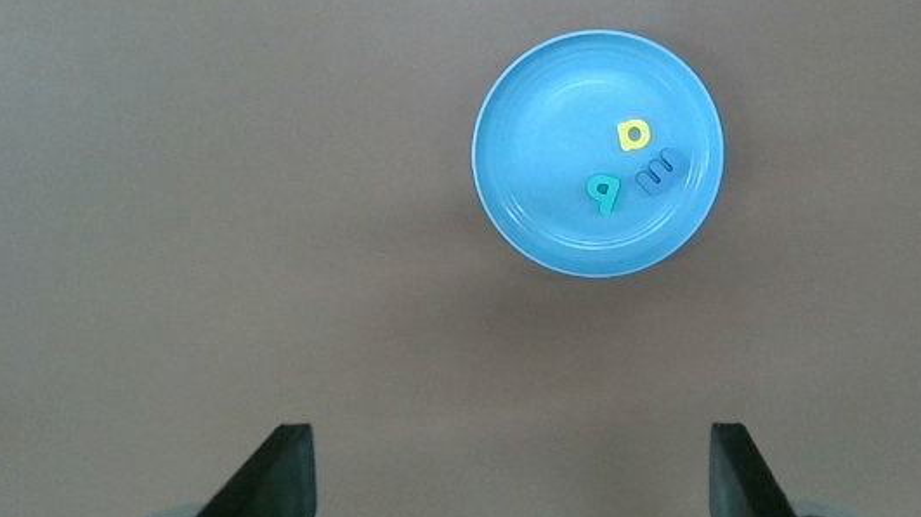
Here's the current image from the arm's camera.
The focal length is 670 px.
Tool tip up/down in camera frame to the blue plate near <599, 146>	Up
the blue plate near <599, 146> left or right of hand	Right
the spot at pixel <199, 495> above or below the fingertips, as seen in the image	Below
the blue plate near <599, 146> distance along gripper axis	384 millimeters
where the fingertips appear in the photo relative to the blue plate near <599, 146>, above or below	Below
